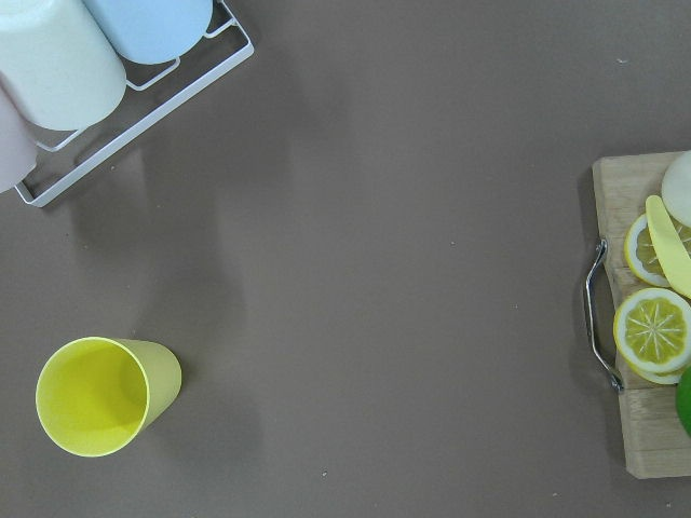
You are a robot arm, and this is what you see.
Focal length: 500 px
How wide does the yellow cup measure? ~92 mm
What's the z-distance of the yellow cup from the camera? ~375 mm
